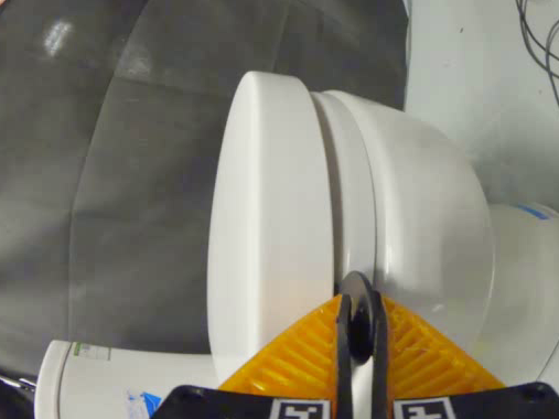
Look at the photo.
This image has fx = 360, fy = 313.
Q1. In terms of distance to the camera, which is greater: pixel (x=448, y=377) or pixel (x=81, y=150)?
A1. pixel (x=81, y=150)

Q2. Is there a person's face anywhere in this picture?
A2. No, there isn't.

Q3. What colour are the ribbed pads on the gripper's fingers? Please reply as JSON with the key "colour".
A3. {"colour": "orange"}

Q4. Camera distance of the spot at (x=470, y=71)? Answer in centimetres.
A4. 53.4 cm

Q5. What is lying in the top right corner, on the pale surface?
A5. Thin dark cables

Q6. Can you tell me which is farther away, pixel (x=394, y=22) or pixel (x=509, y=31)?
A6. pixel (x=394, y=22)

Q7. How far away does pixel (x=555, y=54) sit from the point where this was shot? Answer in centimetres.
A7. 34.6 cm

